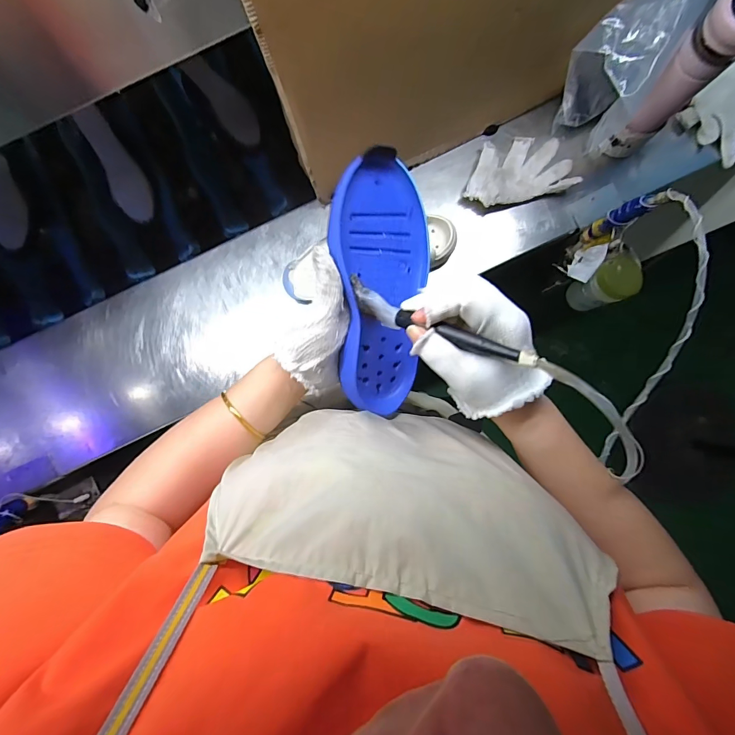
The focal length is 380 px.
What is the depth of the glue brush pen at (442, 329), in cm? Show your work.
Opposite edges: (351, 286), (536, 366)
Physical span across the line of sight ~ 15.6 cm
Span in the image = sqrt((536 - 351)**2 + (366 - 286)**2) = 202 px
Distance from the camera = focal length * physical span / span in the image = 380 * 15.6 / 202 = 29.3 cm
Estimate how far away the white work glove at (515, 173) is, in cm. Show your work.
Opposite edges: (462, 194), (582, 177)
Physical span across the line of sight ~ 20.0 cm
Span in the image = sqrt((582 - 462)**2 + (194 - 177)**2) = 121 px
Distance from the camera = focal length * physical span / span in the image = 380 * 20.0 / 121 = 62.8 cm
